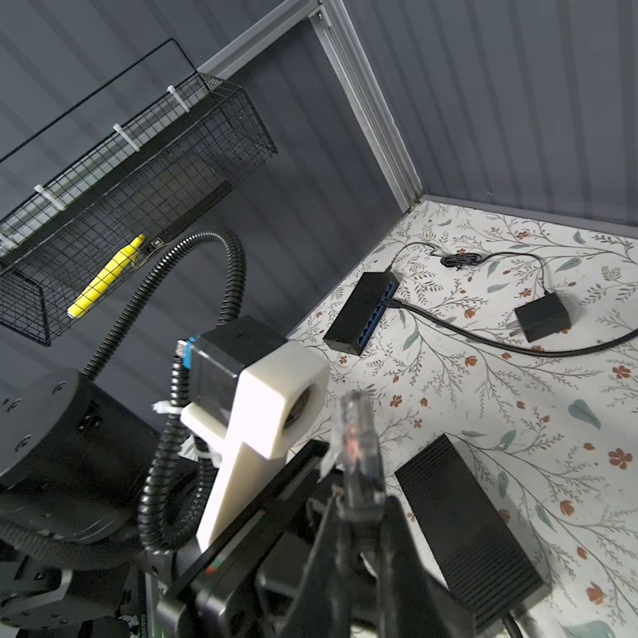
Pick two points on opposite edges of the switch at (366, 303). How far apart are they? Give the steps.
Physical size ≈ 15.4 cm
Endpoints: (339, 351), (387, 268)
Size in pixels = sqrt((387 - 339)^2 + (351 - 268)^2) = 96 px
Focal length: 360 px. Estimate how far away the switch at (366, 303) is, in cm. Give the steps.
Depth = focal length * physical size / size in pixels = 360 * 15.4 / 96 = 57.8 cm
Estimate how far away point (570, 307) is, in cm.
41.8
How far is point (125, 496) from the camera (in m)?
0.172
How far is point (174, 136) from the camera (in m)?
0.528
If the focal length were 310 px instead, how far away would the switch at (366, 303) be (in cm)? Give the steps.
Depth = focal length * physical size / size in pixels = 310 * 15.4 / 96 = 49.7 cm
